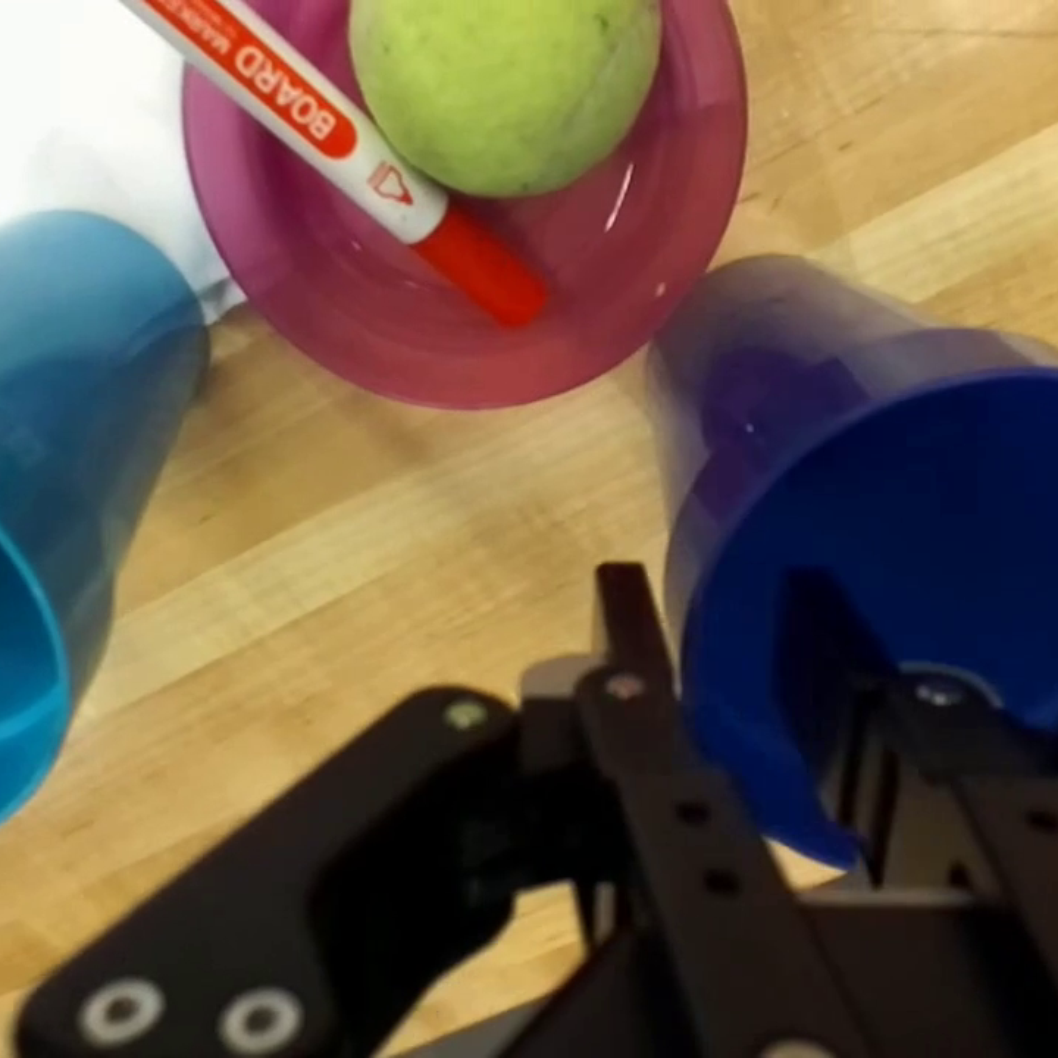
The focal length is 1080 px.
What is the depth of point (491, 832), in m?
0.116
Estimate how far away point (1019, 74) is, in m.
0.265
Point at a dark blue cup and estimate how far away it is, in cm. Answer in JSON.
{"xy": [986, 545], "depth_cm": 20.1}
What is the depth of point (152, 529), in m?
0.315
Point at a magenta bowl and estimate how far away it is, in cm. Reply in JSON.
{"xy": [457, 360], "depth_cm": 25.9}
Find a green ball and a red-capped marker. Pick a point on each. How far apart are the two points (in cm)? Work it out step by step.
Green ball: pixel (504, 88), depth ≈ 20.4 cm
Red-capped marker: pixel (296, 103), depth ≈ 21.8 cm
Offset across the image ≈ 4.3 cm
Depth offset = 21.8 − 20.4 = 1.4 cm
Straight-line distance = √(offset across the image² + depth offset²) = √(4.3² + 1.4²) = 4.5 cm
